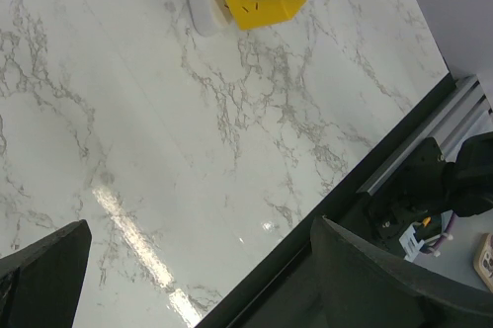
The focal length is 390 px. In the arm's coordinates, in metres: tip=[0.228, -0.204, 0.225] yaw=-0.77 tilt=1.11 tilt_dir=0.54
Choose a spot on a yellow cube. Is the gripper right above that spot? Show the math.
Yellow cube: pixel (251, 12)
Spot straight below the gripper: (90, 240)
Error right in the image ~ 0.125 m
Error up in the image ~ 0.210 m
Image right, in the arm's axes = (cos(yaw), sin(yaw)) = (cos(-0.77), sin(-0.77)) = (0.718, -0.696)
Image up, in the arm's axes = (-sin(yaw), cos(yaw)) = (0.696, 0.718)
Move = error right * image right + error up * image up = 0.125 * (0.718, -0.696) + 0.210 * (0.696, 0.718) = (0.236, 0.064) m
Target = tip + move = (0.228, -0.204) + (0.236, 0.064) = (0.464, -0.140) m
Distance to move = sqrt(0.236**2 + 0.064**2) = 0.245 m
Lined up (within 0.02 m)? 0.245 >= 0.02, so no
